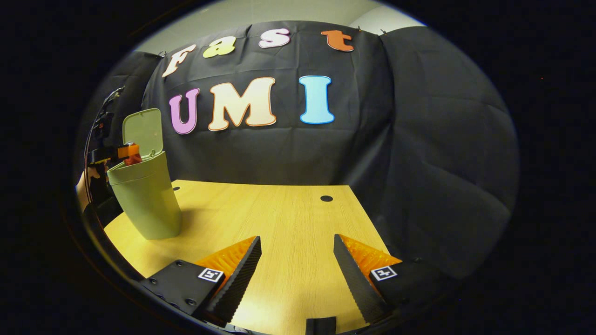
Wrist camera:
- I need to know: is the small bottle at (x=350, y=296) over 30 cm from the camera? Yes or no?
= Not found
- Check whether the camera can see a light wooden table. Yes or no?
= Yes
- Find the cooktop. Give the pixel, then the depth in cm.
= Not in this picture
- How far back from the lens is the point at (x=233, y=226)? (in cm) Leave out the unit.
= 48.0
